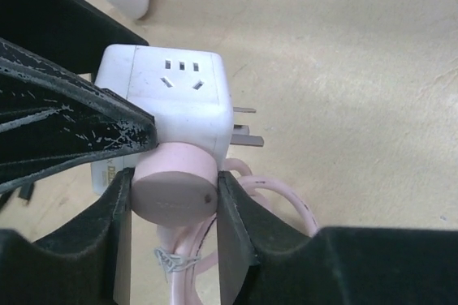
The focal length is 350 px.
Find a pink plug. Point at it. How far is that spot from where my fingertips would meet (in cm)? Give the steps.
Where the fingertips would meet: pixel (177, 179), depth ≈ 14.8 cm
Pink plug: pixel (176, 170), depth ≈ 12.5 cm
Ahead = object depth - fingertip depth = 12.5 - 14.8 = -2.3 cm
Right of the fingertips ≈ 0.0 cm
Down from the fingertips ≈ -0.7 cm
Distance = √(ahead² + right² + down²) = √((-2.3)² + 0.0² + (-0.7)²) = 2.4 cm
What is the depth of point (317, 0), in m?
0.279
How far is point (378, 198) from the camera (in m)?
0.214
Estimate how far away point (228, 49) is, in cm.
31.1
